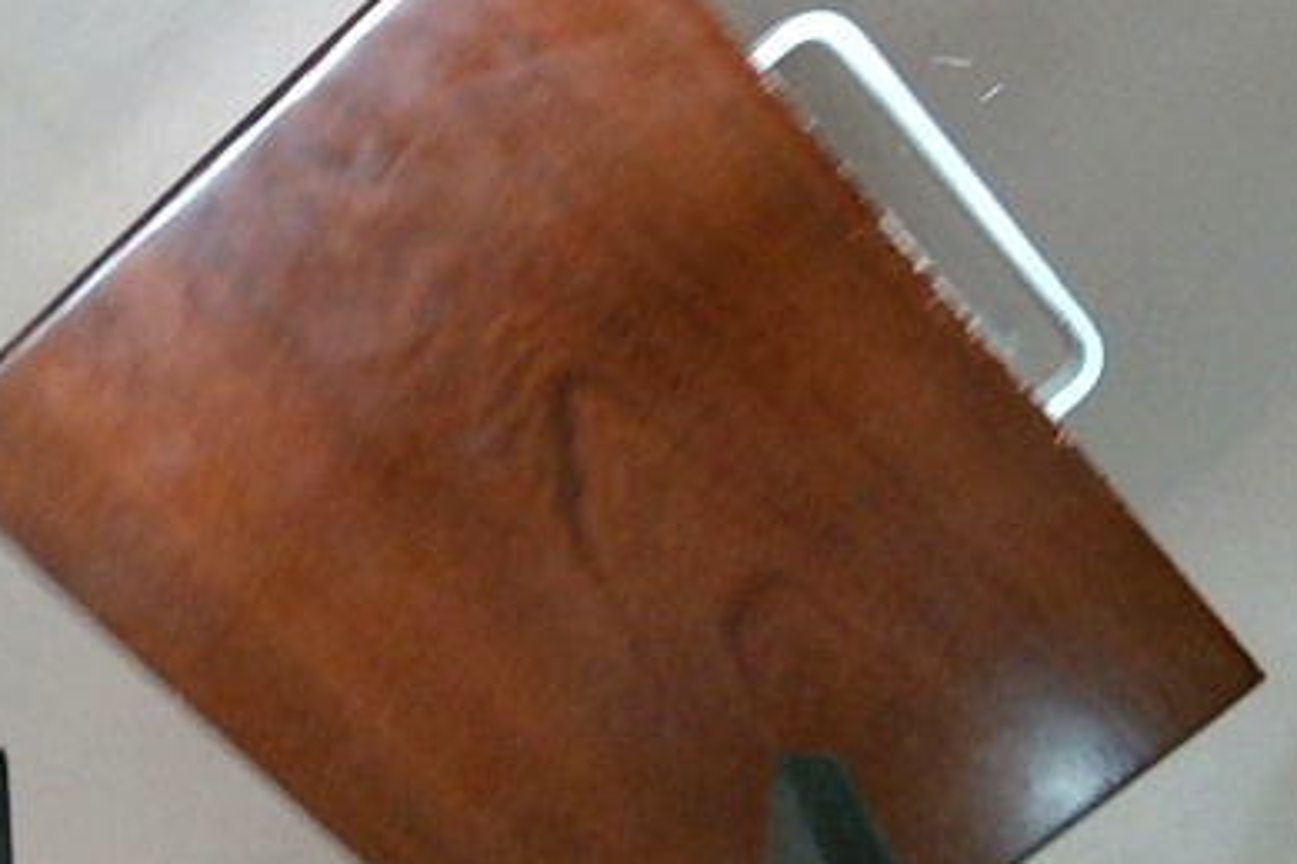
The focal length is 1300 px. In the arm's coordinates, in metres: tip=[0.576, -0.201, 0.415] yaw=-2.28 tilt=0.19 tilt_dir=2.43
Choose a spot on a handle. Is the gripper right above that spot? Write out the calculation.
Handle: at (831, 31)
Where the gripper would land: (435, 315)
Error right in the image ~ 0.125 m
Error up in the image ~ 0.073 m
Image right, in the arm's axes = (cos(yaw), sin(yaw)) = (cos(-2.28), sin(-2.28)) = (-0.651, -0.759)
Image up, in the arm's axes = (-sin(yaw), cos(yaw)) = (0.759, -0.651)
Move = error right * image right + error up * image up = 0.125 * (-0.651, -0.759) + 0.073 * (0.759, -0.651) = (-0.026, -0.142) m
New position = tip + move = (0.576, -0.201) + (-0.026, -0.142) = (0.550, -0.343) m
Length of the move = sqrt((-0.026)**2 + (-0.142)**2) = 0.144 m
Lined up (within 0.02 m)? 0.144 >= 0.02, so no
